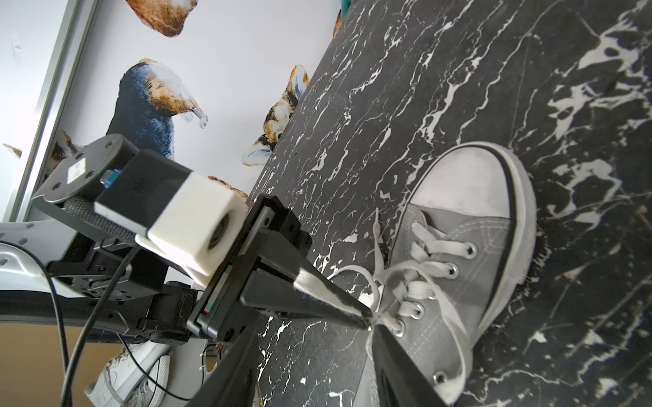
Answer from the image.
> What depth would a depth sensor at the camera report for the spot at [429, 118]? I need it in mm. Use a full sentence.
Seen from the camera, the spot at [429, 118] lies at a depth of 255 mm.
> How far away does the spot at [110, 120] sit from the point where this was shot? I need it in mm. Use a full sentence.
The spot at [110, 120] has a depth from the camera of 506 mm.
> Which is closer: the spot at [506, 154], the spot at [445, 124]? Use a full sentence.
In the comparison between the spot at [506, 154] and the spot at [445, 124], the closer to the camera is the spot at [506, 154].
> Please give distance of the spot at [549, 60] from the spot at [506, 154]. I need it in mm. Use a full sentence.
Between the spot at [549, 60] and the spot at [506, 154], the distance is 104 mm.
